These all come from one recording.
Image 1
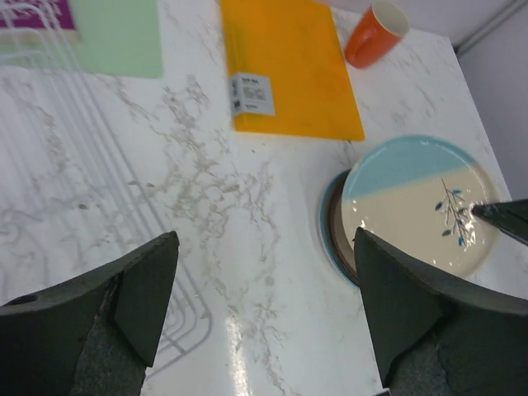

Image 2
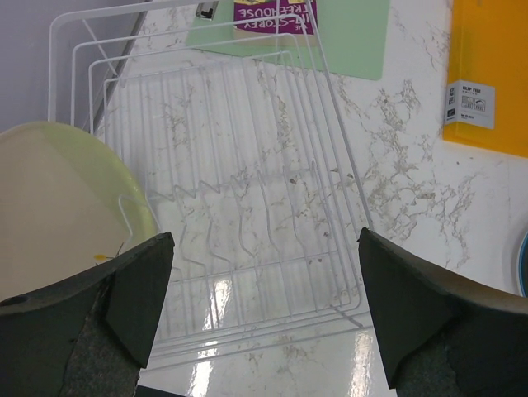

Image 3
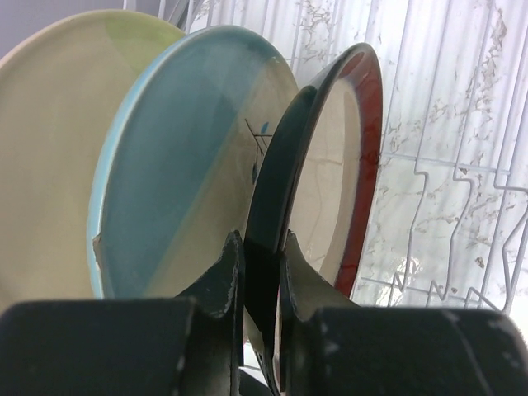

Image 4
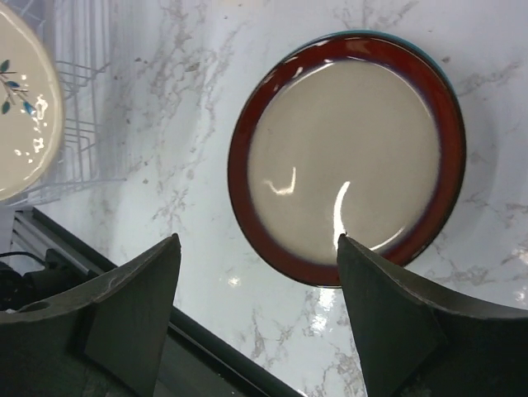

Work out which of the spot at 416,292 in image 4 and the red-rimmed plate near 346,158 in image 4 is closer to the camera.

The spot at 416,292 in image 4 is the nearer one.

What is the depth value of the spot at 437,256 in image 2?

It's roughly 0.412 metres from the lens.

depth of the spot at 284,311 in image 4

Looks like 0.314 metres.

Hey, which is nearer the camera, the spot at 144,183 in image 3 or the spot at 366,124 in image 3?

The spot at 144,183 in image 3.

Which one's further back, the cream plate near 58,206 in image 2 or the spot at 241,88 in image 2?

Probably the spot at 241,88 in image 2.

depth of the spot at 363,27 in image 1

About 0.560 metres from the camera.

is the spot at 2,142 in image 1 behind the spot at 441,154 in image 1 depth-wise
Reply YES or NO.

NO

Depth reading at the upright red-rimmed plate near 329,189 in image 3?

Roughly 0.249 metres.

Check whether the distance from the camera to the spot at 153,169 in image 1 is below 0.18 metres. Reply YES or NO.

NO

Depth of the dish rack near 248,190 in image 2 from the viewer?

The dish rack near 248,190 in image 2 sits about 0.436 metres away.

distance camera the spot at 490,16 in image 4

I'd estimate 0.225 metres.

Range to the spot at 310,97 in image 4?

0.283 metres.

